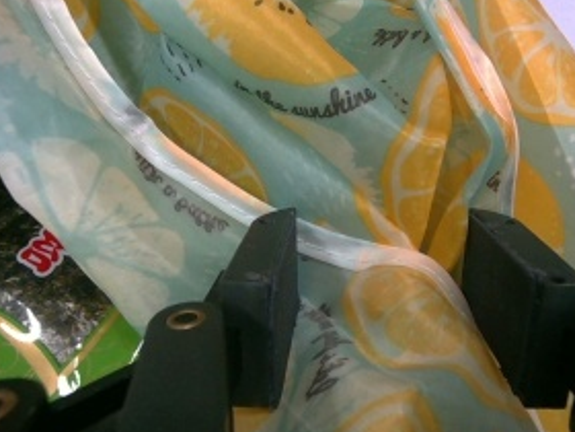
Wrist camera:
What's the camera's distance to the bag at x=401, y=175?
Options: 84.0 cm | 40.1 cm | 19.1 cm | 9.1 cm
9.1 cm
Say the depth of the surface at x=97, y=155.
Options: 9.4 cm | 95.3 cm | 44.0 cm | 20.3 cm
9.4 cm
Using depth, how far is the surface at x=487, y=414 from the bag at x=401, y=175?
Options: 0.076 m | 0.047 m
0.047 m
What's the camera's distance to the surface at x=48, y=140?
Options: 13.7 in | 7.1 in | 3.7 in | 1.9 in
3.7 in
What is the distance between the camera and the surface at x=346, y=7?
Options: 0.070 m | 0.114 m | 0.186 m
0.114 m
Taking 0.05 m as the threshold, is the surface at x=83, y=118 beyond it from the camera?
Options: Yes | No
Yes
